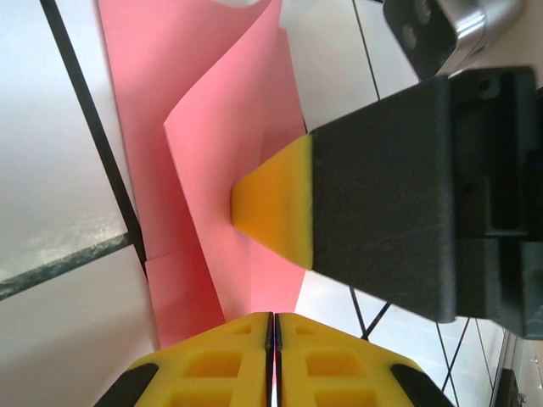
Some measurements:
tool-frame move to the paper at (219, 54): left 2 cm, up 7 cm and forward 8 cm
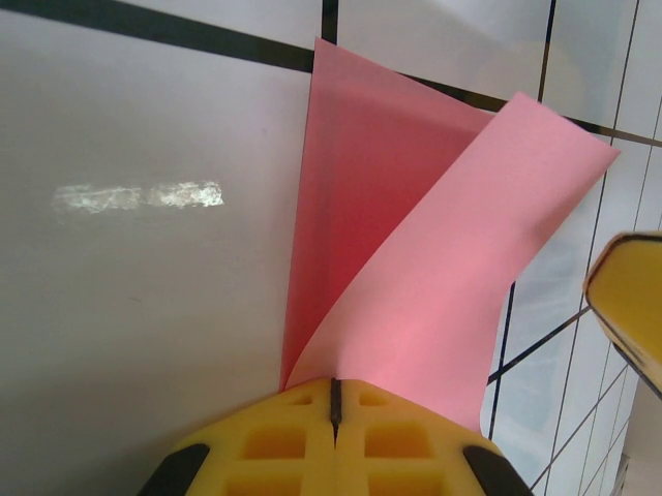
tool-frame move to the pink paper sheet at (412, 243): right 2 cm, up 3 cm and forward 3 cm
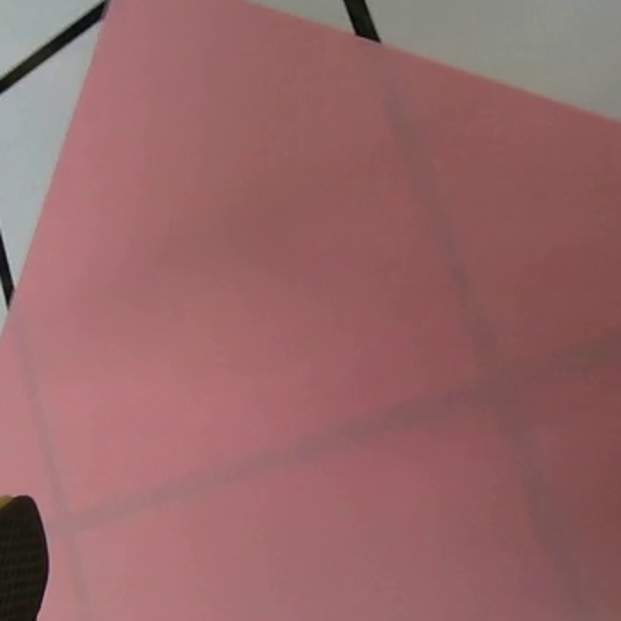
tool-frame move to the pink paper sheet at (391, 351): right 0 cm, up 1 cm and forward 3 cm
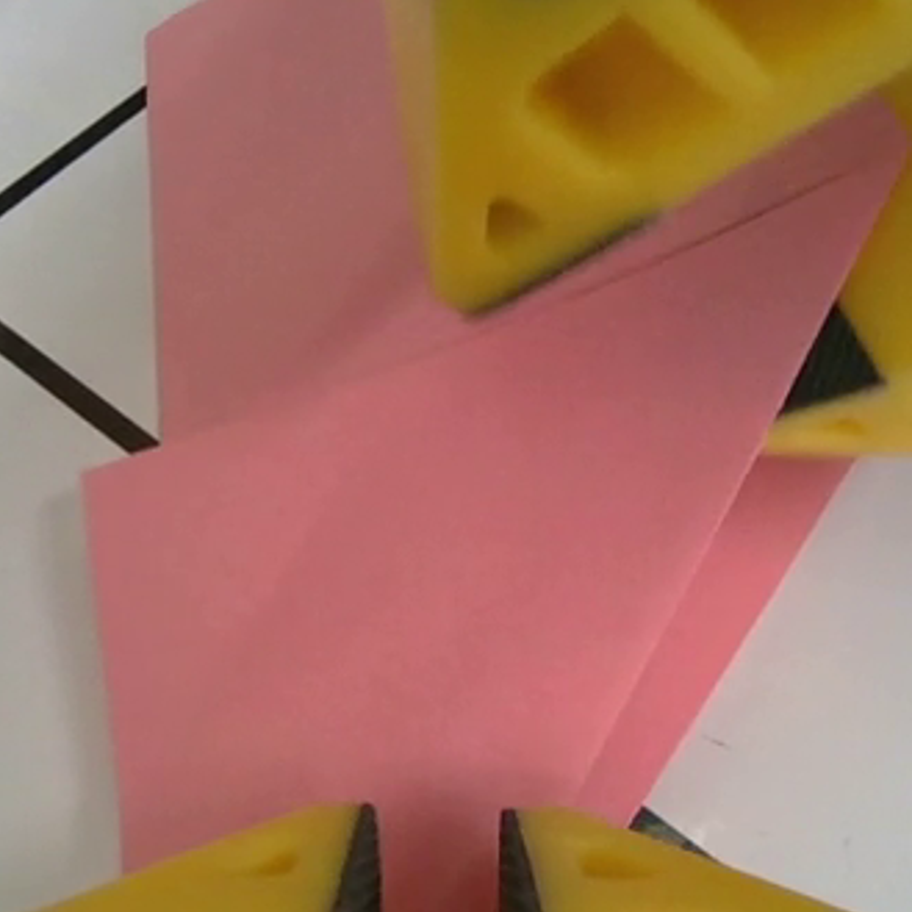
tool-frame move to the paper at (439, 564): left 0 cm, up 1 cm and forward 3 cm
